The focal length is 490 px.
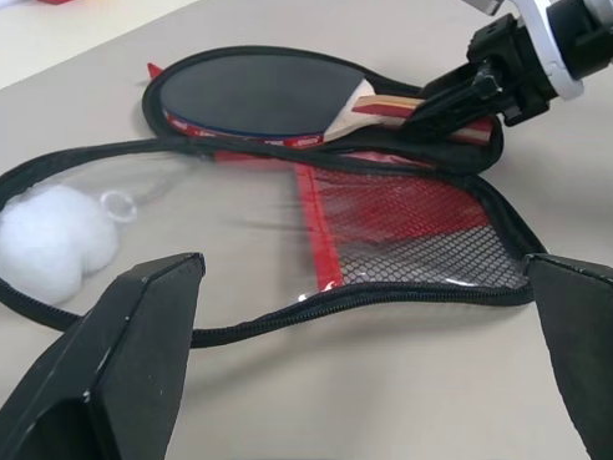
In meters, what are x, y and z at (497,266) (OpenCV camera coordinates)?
(0.093, 0.018, 0.237)

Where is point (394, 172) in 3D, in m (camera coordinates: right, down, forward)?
(0.053, -0.034, 0.294)

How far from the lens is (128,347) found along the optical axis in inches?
2.63

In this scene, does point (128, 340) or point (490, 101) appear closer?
point (128, 340)

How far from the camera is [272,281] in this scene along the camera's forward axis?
0.786 feet

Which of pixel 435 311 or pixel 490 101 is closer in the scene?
pixel 435 311

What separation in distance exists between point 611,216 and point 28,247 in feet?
0.996

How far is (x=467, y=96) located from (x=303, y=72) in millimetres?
164

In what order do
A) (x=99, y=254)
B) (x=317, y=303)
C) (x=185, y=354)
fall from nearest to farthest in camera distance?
1. (x=185, y=354)
2. (x=317, y=303)
3. (x=99, y=254)

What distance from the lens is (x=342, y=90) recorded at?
1.261 feet

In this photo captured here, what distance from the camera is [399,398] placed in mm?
191

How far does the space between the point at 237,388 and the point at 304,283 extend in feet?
0.203

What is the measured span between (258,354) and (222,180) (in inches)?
5.06

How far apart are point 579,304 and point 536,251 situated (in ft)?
0.577

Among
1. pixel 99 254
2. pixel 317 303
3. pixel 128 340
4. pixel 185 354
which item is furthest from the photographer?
pixel 99 254

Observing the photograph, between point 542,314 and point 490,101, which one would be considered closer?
point 542,314

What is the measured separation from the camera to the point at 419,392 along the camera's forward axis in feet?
0.635

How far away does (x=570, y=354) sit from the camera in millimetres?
83

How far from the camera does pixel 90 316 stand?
69mm

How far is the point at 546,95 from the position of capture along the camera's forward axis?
0.899 feet

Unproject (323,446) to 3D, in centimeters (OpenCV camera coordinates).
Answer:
(0.6, 7.8, 17.7)

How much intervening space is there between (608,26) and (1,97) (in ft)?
1.374

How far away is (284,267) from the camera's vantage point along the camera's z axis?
24.6 cm
